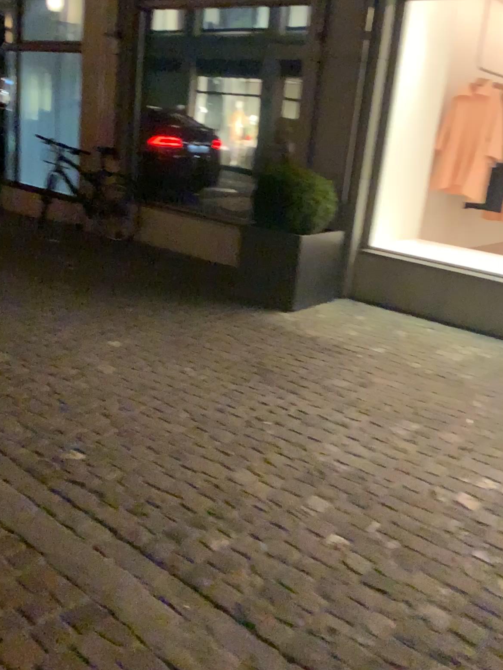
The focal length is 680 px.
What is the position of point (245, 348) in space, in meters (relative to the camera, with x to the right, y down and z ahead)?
(-0.04, 0.08, 4.24)

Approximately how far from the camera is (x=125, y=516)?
8.09ft

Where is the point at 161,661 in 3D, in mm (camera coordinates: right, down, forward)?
(-236, 856, 1834)

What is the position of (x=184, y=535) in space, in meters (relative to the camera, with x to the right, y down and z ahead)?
(-0.23, 0.69, 2.39)

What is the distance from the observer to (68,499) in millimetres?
2539

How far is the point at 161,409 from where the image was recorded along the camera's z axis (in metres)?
3.33

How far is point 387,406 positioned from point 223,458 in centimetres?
105

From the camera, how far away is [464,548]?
2411 millimetres

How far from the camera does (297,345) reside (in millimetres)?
4370

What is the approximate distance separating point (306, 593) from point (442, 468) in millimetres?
1066

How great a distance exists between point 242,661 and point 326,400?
1.84 meters

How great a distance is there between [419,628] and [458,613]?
0.51 feet

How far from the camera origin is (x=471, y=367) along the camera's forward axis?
4234mm

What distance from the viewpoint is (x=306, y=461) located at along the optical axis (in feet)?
9.62

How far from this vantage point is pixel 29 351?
3.88m

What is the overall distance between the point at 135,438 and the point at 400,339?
231 cm

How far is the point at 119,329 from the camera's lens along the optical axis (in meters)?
4.38

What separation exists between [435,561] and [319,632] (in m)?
0.56
